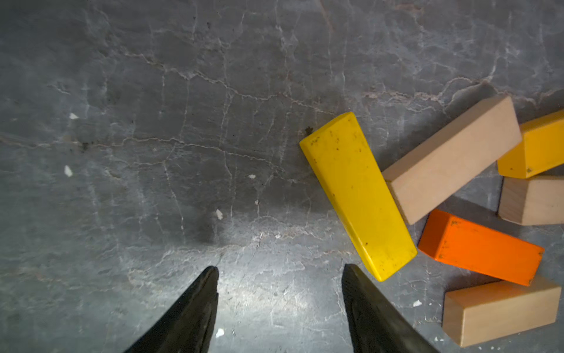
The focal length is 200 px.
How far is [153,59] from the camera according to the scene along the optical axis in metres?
0.094

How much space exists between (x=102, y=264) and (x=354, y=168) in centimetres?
13.8

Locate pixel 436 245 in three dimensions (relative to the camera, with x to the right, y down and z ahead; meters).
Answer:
(0.098, 0.045, 0.124)

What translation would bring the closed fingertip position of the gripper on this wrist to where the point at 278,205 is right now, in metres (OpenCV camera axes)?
(-0.002, -0.031, 0.018)

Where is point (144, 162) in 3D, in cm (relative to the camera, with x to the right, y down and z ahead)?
(-6.8, -0.3, 9.8)

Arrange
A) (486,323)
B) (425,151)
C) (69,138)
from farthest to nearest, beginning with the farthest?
(486,323), (425,151), (69,138)

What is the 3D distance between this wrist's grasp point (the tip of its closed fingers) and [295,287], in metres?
0.033

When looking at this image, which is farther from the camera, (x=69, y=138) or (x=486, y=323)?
(x=486, y=323)

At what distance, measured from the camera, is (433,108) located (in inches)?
4.86

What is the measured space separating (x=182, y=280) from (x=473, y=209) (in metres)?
0.198

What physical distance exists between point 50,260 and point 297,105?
0.470 ft

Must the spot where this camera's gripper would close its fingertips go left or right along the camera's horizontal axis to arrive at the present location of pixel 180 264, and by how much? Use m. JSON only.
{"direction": "left", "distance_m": 0.055}

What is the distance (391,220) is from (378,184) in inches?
0.87

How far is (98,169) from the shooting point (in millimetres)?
95

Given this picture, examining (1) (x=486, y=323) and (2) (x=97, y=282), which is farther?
(1) (x=486, y=323)

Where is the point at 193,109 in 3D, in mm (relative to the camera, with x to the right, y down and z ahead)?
(-44, -28, 99)

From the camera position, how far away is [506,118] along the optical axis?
116 mm

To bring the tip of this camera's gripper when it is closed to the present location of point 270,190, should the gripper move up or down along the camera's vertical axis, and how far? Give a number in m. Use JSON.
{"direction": "up", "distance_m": 0.039}

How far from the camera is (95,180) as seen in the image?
0.096m

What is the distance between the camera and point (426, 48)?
0.117 metres

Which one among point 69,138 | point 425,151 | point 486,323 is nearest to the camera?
point 69,138

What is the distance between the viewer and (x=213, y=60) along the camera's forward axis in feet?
0.322

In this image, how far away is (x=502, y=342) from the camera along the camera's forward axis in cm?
16.5

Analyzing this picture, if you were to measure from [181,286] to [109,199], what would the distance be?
2.24 inches

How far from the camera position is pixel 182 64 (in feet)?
0.315

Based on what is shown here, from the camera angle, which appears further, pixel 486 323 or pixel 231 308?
pixel 486 323

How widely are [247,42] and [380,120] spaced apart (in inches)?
3.37
